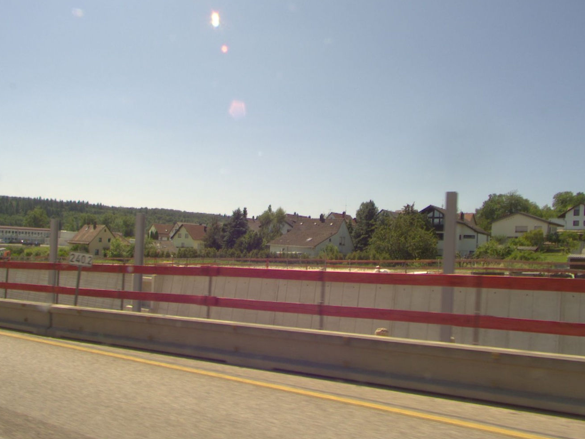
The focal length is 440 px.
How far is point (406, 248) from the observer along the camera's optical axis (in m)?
61.5

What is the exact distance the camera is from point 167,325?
132 feet

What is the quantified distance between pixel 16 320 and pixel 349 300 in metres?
28.1

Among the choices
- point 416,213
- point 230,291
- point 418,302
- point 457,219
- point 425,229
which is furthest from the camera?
point 416,213

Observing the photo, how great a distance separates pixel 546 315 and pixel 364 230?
52412 millimetres

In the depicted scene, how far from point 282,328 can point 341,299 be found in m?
5.59

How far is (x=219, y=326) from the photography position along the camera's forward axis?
3826 centimetres

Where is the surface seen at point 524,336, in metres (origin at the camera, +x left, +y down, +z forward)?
(-14.38, 7.02, 27.85)

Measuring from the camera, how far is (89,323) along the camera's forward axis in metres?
6.75

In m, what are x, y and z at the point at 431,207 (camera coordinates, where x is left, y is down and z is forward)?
(-25.28, -2.04, 81.89)

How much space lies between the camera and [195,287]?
40701 mm

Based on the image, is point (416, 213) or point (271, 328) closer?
point (271, 328)

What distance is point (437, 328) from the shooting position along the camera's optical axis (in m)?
30.3

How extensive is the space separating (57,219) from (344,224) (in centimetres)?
6271

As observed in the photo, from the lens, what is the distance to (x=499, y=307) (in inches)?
1139

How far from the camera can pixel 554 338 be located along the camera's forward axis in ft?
88.7

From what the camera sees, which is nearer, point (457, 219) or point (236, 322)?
point (457, 219)

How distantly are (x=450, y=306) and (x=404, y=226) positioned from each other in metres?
54.9

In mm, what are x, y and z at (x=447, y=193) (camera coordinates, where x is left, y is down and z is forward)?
(-3416, -546, 9925)

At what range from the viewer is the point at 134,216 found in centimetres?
1475

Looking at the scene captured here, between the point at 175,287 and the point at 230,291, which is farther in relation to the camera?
the point at 175,287

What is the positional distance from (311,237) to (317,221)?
18.2 feet

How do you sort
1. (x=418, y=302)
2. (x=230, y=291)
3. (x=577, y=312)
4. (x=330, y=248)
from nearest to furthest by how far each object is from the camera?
(x=577, y=312), (x=418, y=302), (x=230, y=291), (x=330, y=248)
